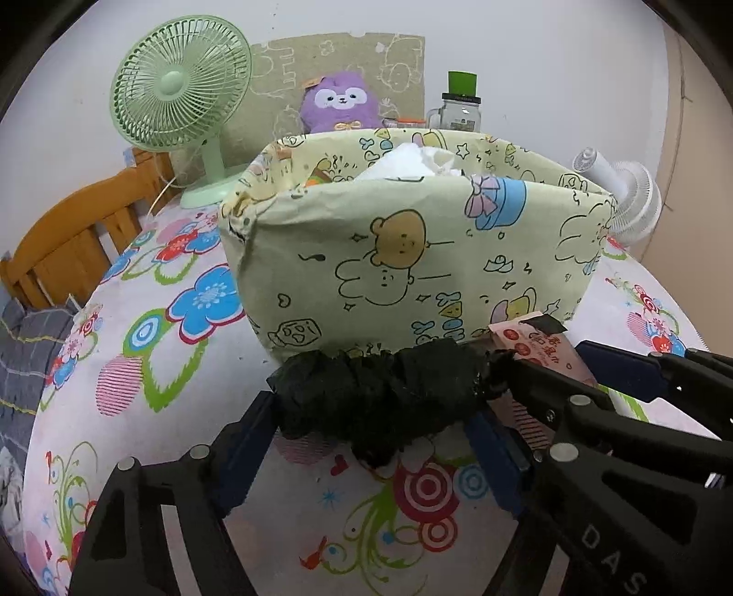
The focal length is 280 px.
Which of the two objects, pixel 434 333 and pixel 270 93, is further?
pixel 270 93

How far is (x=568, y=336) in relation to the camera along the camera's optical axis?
0.160 meters

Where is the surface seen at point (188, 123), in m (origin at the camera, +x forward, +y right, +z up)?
(0.250, -0.242, 0.264)

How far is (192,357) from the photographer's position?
0.161 meters

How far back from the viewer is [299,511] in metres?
0.100

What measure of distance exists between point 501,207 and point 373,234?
0.050 m

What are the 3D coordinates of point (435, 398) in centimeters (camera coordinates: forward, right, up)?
(9.8, 2.4, -2.8)

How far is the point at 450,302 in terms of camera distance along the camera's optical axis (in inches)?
4.85

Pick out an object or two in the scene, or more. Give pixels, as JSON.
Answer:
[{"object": "chair", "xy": [69, 239]}]

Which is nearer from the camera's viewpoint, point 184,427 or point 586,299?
point 184,427

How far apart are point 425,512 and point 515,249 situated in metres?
0.119

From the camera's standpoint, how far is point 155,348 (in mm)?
166

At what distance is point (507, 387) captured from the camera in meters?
0.105

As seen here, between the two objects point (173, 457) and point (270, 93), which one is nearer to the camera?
point (173, 457)

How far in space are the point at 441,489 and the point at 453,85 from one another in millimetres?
550

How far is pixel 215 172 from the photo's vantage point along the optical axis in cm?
38.3

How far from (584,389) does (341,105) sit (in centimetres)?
49.8

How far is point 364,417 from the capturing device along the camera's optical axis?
0.349 feet
